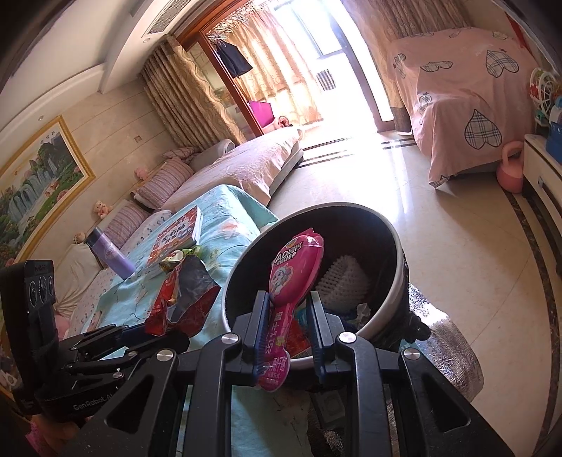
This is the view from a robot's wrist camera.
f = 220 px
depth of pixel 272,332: 4.0 inches
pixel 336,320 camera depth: 3.6 inches
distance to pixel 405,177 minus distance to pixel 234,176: -9.1 inches
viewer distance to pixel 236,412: 5.4 inches
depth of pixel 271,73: 106.0 inches
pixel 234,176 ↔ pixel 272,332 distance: 52.3 inches
